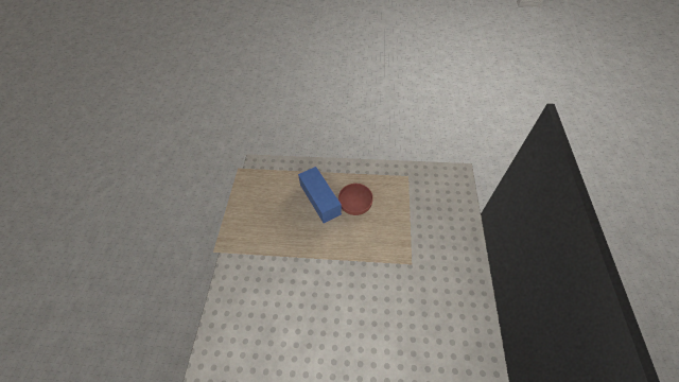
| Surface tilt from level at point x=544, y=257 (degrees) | 90 degrees |
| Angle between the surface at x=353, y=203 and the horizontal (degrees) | 0 degrees |
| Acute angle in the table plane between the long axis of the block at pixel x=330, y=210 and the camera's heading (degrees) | 27 degrees |
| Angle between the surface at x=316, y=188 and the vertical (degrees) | 90 degrees |
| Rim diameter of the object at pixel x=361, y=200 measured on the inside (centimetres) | 10.2 centimeters |
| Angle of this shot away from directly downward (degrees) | 34 degrees |
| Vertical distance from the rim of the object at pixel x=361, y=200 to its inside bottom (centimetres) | 1.6 centimeters |
